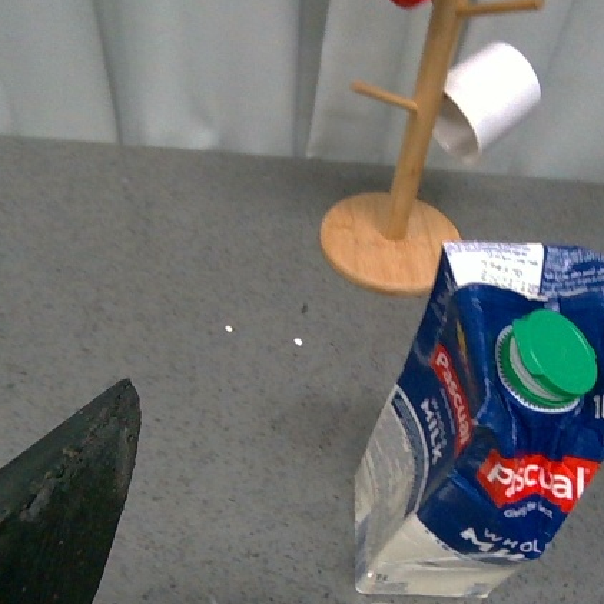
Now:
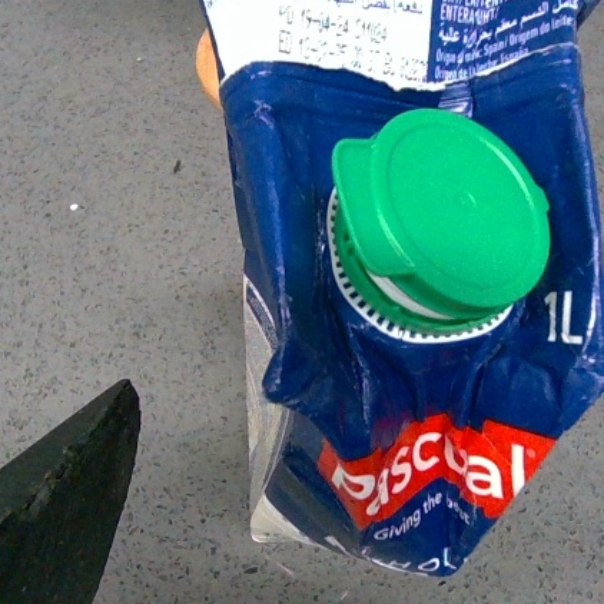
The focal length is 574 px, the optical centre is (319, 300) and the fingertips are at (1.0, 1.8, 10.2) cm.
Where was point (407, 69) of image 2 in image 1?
[530, 289]
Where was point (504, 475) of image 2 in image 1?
[573, 484]
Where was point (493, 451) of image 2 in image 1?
[567, 471]
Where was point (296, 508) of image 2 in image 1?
[444, 515]
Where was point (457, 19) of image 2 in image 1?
[553, 269]
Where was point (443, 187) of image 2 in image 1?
[553, 341]
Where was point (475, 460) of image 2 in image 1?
[558, 477]
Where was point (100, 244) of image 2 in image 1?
[248, 358]
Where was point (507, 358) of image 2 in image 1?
[575, 425]
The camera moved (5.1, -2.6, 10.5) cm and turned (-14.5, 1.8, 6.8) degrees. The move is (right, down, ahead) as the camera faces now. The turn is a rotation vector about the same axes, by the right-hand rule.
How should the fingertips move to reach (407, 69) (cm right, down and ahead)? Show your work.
In image 1: (530, 289)
Lens distortion: small
With the camera's turn undone = (530, 289) rotated by (14.5, -1.8, -6.8) degrees = (507, 116)
Parallax in x = 507 - 407 = 100 px
Pixels from centre = 507 - 319 = 188 px
Depth = (focal length * move right - pixels from centre * move ahead) / parallax = (574 * 5.1 - 188 * 10.5) / 100 = (2927.4 - 1974) / 100 = 953.4 / 100 = 9.5 cm
Right of the camera = (x - centre x) * depth / focal length = (407 - 319) * 9.5 / 574 = 1.5 cm
Down from the camera = (y - centre y) * depth / focal length = (69 - 300) * 9.5 / 574 = -3.8 cm
From the fingertips = (right, down, depth) - fingertips = (1.5, -3.8, 9.5) - (1.0, 1.8, 10.2) = (0.5, -5.6, -0.7) cm
Between the fingers? no
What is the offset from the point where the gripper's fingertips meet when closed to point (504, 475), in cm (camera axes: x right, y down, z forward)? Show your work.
In image 1: (573, 484)
Lens distortion: small
With the camera's turn undone = (573, 484) rotated by (14.5, -1.8, -6.8) degrees = (553, 304)
Parallax in y = 304 - 475 = -171 px
Pixels from centre = 304 - 300 = 4 px
Depth = (focal length * move down - pixels from centre * move ahead) / parallax = (574 * (-2.6) - 4 * 10.5) / (-171) = (-1492.4 - 42) / (-171) = -1534.4 / (-171) = 9.0 cm
Right of the camera = (x - centre x) * depth / focal length = (504 - 319) * 9.0 / 574 = 2.9 cm
Down from the camera = (y - centre y) * depth / focal length = (475 - 300) * 9.0 / 574 = 2.7 cm
From the fingertips = (right, down, depth) - fingertips = (2.9, 2.7, 9.0) - (1.0, 1.8, 10.2) = (1.9, 0.9, -1.2) cm
Between the fingers? yes
